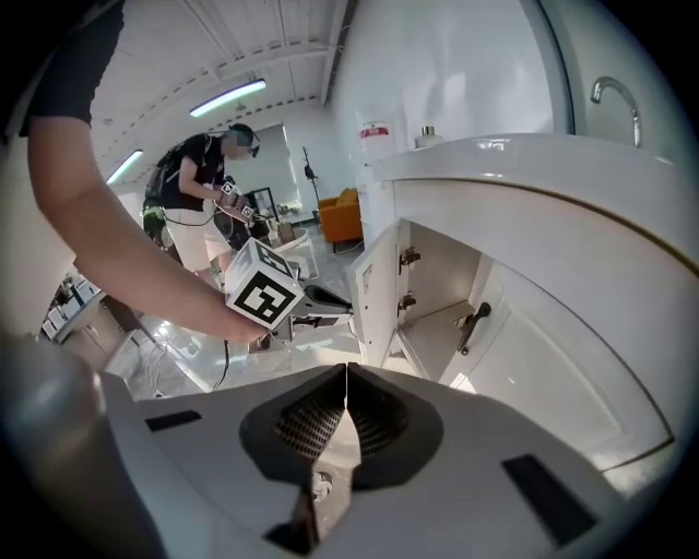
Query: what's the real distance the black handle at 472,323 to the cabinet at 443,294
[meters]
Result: approx. 0.46 meters
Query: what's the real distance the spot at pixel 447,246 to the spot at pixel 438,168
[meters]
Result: approx. 0.38 meters
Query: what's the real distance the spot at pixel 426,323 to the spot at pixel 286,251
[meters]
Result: approx. 1.00 meters
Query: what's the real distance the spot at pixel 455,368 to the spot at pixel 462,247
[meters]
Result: approx. 0.43 meters
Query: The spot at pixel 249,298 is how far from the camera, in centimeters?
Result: approx. 17 centimeters
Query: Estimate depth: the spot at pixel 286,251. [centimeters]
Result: approx. 114 centimeters
